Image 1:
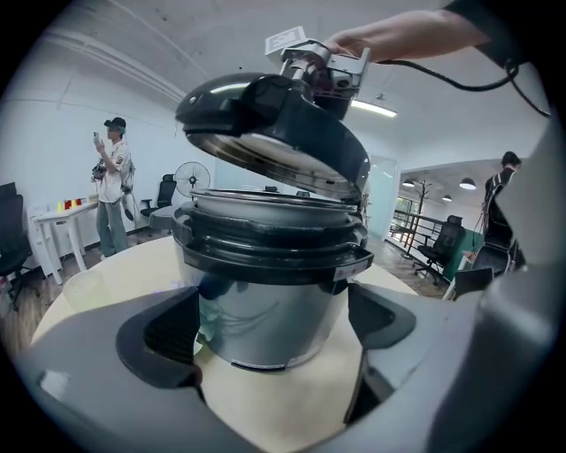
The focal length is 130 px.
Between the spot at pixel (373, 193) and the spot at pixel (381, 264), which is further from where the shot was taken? The spot at pixel (373, 193).
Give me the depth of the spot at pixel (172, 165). 8.2 ft.
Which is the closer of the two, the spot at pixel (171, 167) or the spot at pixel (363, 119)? The spot at pixel (171, 167).
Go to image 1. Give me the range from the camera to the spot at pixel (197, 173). 9.0 ft.
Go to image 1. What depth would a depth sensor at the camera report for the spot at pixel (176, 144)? 8.1 ft.
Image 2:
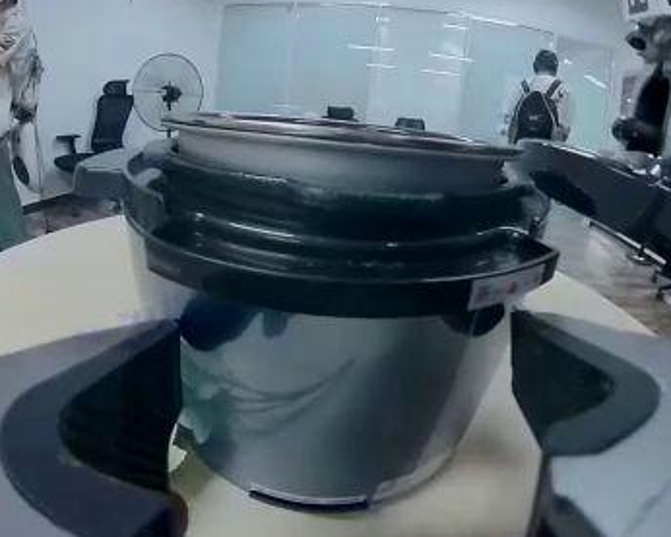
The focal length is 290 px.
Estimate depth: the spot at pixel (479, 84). 9.6 ft.
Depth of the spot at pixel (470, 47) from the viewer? 8.9 ft.
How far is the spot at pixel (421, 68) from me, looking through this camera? 9.8 ft.
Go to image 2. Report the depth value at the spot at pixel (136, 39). 7.5 ft.
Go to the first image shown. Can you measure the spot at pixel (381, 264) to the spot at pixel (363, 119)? 13.2 ft.
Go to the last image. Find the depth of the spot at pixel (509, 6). 7.6 ft.
